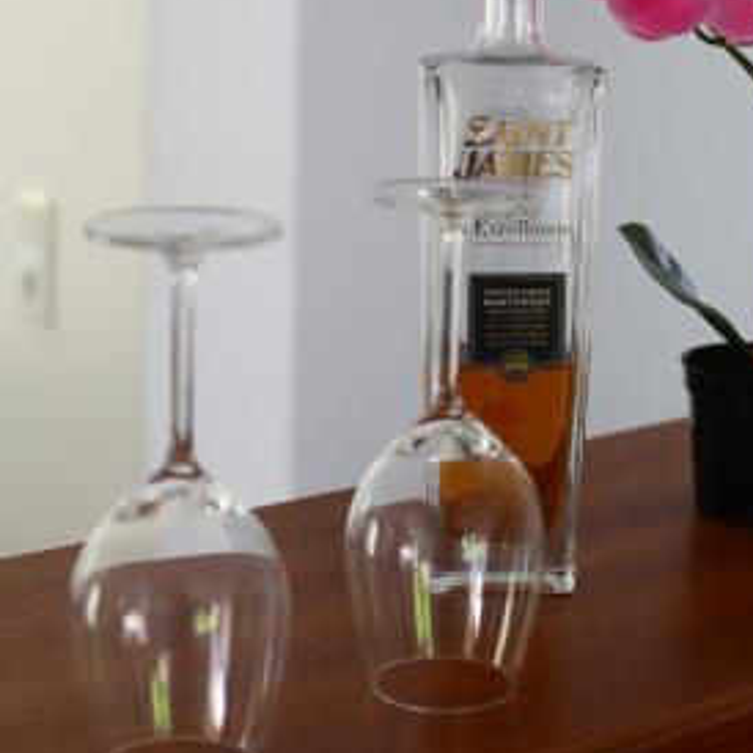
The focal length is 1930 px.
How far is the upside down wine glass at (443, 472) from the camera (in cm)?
75.4
